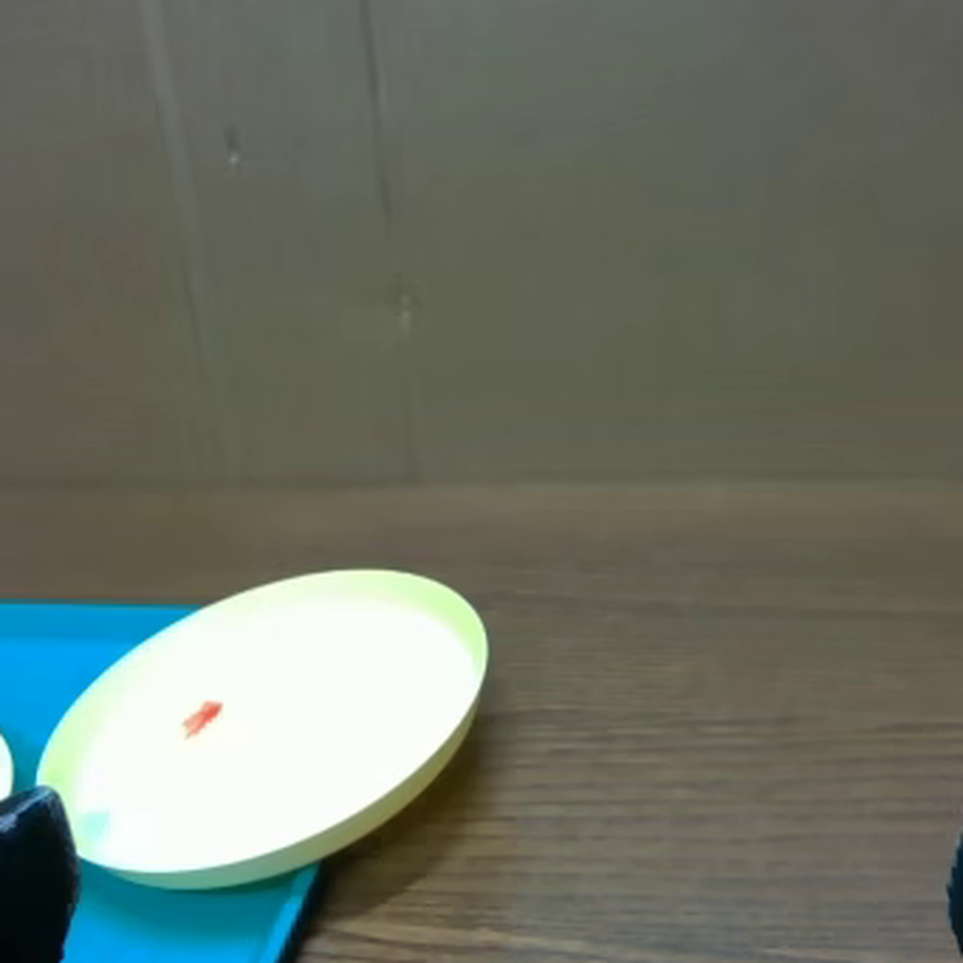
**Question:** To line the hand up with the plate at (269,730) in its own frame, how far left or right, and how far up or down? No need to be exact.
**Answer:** 10cm to the left; 18cm down

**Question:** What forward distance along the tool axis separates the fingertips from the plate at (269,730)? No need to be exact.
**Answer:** 24cm

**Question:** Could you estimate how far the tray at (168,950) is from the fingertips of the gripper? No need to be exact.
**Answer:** 26cm

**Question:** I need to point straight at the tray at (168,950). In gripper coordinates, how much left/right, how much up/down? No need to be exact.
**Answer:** 11cm to the left; 19cm down

